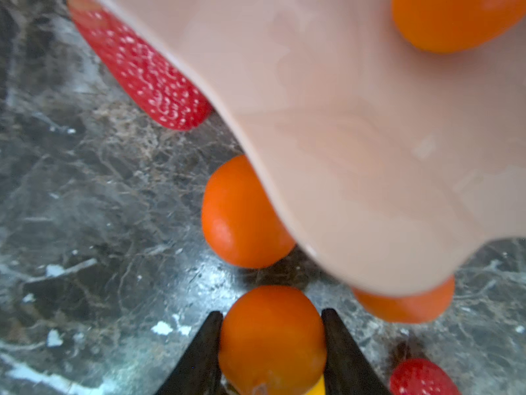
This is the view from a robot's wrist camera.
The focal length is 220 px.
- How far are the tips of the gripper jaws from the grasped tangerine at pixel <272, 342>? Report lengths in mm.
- 23 mm
